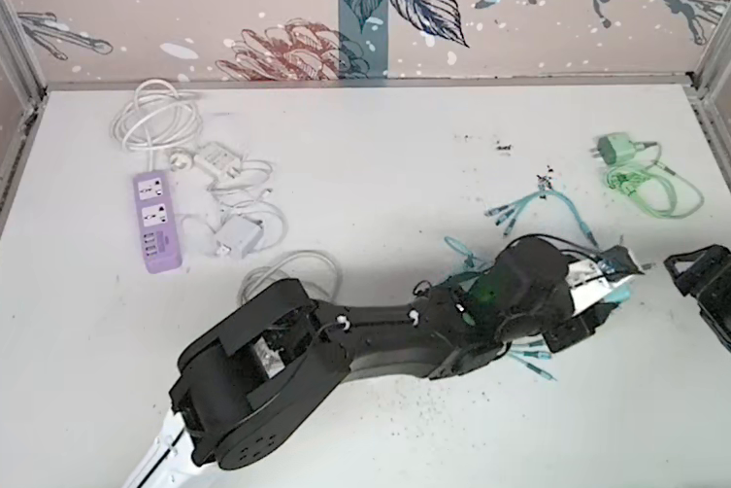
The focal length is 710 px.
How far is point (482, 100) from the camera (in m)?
1.273
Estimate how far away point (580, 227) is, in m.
1.055
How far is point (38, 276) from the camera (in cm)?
99.9
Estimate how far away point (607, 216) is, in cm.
106.8
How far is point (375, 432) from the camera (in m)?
0.868
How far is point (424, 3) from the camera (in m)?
1.193
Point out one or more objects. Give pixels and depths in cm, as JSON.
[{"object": "purple power strip", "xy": [158, 221], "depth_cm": 103.0}, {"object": "white charger adapter with cable", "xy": [244, 219], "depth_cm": 104.8}, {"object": "white coiled charger cable", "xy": [167, 120], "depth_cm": 119.1}]
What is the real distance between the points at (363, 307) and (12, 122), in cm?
88.5
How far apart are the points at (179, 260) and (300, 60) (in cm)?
43.8
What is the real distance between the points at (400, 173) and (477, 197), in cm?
12.5
